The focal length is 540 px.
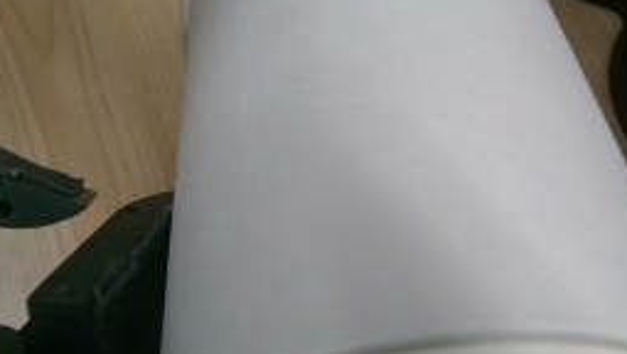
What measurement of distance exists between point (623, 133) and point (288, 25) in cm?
17.3

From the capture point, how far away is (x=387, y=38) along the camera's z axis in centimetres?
6.5

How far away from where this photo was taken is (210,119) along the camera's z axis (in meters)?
0.074

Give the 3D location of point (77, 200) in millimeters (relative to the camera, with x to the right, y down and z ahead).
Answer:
(-47, 5, 109)

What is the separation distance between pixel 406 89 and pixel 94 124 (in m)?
0.167

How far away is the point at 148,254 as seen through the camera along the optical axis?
0.074 metres

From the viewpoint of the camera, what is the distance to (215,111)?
0.073 metres

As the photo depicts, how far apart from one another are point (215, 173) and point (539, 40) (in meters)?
0.047

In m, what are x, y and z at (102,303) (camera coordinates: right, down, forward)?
(-0.024, 0.015, 0.062)

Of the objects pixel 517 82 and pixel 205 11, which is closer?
pixel 517 82

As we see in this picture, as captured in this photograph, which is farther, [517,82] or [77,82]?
[77,82]

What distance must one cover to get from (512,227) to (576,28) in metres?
0.196

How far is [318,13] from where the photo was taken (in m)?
0.070

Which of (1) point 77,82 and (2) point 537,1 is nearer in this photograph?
(2) point 537,1

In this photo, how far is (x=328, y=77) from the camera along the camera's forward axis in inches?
2.52

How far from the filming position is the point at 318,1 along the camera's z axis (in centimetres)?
7.1

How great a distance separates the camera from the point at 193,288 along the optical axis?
6.2 cm

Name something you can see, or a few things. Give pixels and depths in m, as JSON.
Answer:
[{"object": "cup", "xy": [397, 170], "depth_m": 0.056}]
